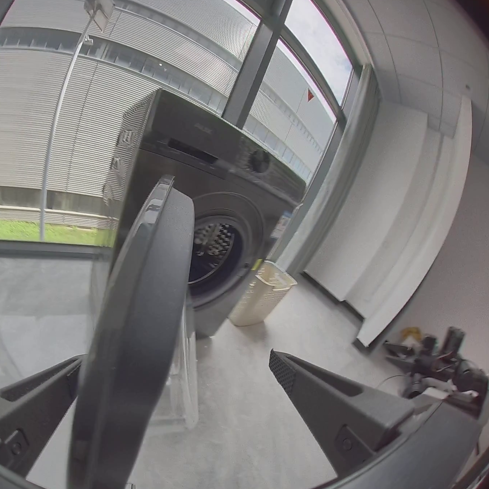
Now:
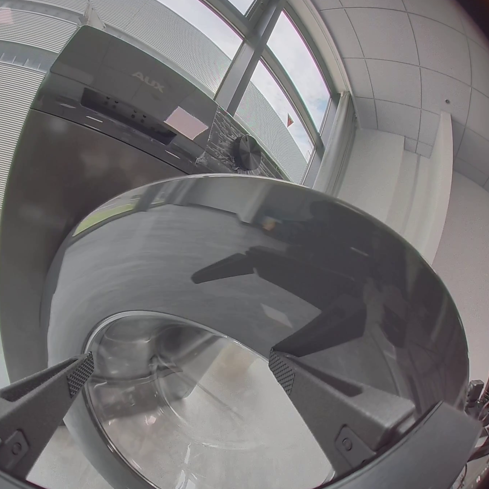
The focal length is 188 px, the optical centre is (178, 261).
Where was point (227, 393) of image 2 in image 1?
[245, 337]
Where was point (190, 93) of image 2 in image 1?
[226, 131]
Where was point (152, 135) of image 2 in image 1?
[205, 160]
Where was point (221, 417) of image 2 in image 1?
[240, 354]
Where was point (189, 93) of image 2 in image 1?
[225, 131]
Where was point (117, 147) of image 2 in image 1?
[186, 168]
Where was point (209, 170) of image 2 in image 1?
[236, 176]
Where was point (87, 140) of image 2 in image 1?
[171, 166]
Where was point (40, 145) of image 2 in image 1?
[146, 169]
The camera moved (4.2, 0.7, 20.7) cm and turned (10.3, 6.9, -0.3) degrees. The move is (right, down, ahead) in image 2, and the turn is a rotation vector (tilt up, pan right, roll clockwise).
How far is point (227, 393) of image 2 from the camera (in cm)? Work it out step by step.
Same point in image 1: (245, 337)
Lens distortion: too large to triangulate
Depth by eye ≈ 76.6 cm
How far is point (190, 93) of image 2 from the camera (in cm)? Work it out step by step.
Same point in image 1: (226, 131)
Lens distortion: too large to triangulate
Depth by eye ≈ 19.6 cm
